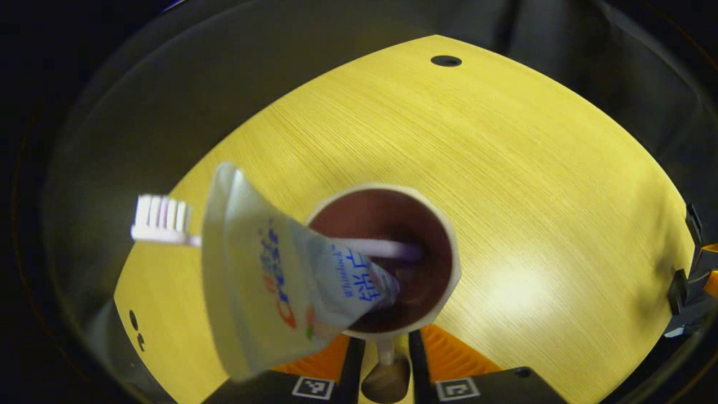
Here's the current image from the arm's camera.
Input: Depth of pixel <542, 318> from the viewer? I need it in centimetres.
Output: around 13.8 centimeters
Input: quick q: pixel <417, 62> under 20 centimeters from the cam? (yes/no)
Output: no
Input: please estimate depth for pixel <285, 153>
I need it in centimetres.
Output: around 28.6 centimeters
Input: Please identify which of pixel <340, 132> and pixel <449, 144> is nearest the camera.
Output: pixel <449, 144>
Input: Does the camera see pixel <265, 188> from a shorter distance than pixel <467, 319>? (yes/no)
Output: no
